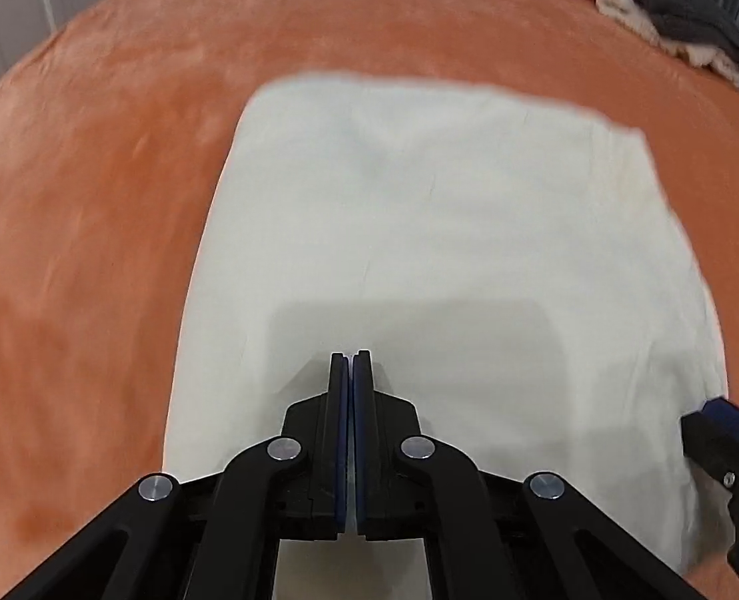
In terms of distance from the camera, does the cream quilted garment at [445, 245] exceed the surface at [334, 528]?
Yes
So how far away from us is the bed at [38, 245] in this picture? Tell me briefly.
Approximately 20.9 centimetres.
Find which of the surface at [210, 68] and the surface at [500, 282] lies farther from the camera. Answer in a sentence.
The surface at [210, 68] is more distant.
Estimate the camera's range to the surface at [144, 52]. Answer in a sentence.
The surface at [144, 52] sits about 35.2 centimetres away.
